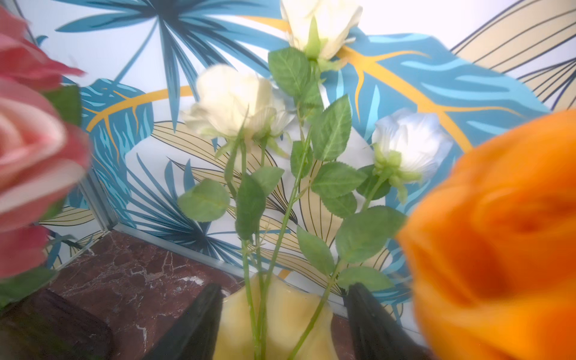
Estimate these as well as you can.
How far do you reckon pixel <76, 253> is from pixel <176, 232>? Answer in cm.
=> 22.6
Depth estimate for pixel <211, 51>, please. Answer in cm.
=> 29.0
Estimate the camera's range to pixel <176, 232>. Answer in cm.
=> 52.3
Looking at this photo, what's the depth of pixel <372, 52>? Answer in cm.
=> 23.8
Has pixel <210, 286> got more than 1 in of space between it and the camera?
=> Yes
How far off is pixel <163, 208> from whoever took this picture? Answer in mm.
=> 490
